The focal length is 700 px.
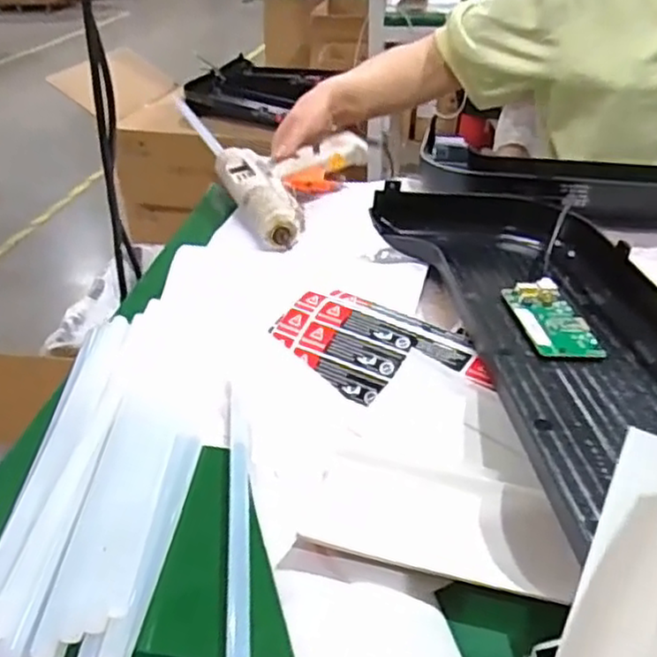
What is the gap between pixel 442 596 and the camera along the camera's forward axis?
0.361m

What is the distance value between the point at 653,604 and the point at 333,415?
26.5 centimetres

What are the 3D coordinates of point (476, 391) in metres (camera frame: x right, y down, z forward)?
(0.098, 0.042, 0.462)

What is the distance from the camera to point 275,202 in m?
0.691

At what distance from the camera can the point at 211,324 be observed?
1.825ft

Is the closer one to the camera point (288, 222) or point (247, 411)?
point (247, 411)

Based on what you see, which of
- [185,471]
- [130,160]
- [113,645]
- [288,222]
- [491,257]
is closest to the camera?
[113,645]

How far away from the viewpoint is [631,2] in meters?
0.844

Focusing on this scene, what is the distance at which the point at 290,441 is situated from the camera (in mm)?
451

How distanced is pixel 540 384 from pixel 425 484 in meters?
0.101

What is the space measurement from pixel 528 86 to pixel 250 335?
0.593m

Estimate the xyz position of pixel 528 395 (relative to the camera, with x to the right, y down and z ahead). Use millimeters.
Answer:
(123, 41, 431)

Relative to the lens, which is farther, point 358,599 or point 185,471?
point 185,471

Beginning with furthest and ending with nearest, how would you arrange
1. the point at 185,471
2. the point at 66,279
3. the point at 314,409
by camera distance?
the point at 66,279
the point at 314,409
the point at 185,471

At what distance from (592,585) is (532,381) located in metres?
0.224

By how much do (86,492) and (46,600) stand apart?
70 mm

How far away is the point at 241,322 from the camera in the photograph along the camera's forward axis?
1.837 ft

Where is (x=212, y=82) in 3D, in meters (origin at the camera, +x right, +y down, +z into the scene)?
(-0.370, -0.783, 2.233)

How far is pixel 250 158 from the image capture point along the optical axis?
776 millimetres

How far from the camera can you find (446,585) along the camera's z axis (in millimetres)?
367

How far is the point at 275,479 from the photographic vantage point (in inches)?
16.74

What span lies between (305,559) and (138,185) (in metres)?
1.943

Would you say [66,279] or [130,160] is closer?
[130,160]
